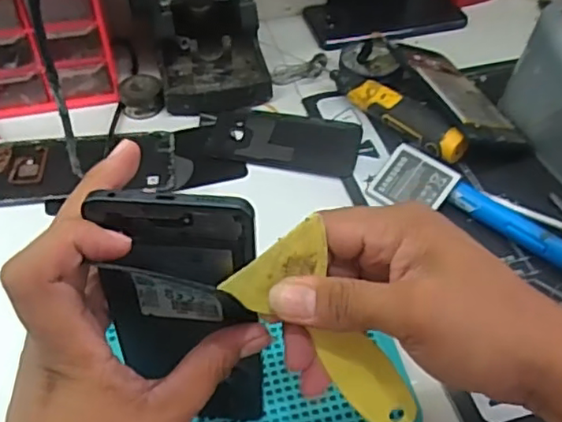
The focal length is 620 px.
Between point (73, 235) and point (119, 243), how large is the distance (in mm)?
20

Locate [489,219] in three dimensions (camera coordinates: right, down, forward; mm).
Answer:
(154, 6, 454)

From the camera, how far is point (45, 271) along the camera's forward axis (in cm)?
23.6

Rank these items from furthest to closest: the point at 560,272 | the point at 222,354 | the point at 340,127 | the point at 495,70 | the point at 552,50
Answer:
1. the point at 495,70
2. the point at 340,127
3. the point at 552,50
4. the point at 560,272
5. the point at 222,354

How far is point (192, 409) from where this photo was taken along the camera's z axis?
0.900ft

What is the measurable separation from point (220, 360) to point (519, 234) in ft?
0.848

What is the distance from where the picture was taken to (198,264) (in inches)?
10.93

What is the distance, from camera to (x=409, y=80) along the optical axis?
0.569 meters

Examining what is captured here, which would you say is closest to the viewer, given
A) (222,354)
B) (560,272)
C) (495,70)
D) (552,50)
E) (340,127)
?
(222,354)

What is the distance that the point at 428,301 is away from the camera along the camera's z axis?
0.247 meters

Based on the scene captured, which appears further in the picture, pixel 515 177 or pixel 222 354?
pixel 515 177

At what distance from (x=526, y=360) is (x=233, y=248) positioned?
0.131 m

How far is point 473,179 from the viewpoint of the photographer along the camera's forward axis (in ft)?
1.647

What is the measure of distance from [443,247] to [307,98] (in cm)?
33.2

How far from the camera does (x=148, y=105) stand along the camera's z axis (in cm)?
54.7

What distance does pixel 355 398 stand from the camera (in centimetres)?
30.6

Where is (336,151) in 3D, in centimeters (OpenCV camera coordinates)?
(4.6, -5.0, 51.7)

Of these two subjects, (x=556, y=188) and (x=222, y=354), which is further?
(x=556, y=188)

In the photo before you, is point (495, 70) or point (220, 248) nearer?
point (220, 248)

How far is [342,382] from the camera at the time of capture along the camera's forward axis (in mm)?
302

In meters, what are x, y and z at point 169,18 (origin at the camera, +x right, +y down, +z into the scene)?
(-0.098, -0.169, 0.542)

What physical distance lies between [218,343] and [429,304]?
100 millimetres

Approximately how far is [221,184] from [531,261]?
244mm
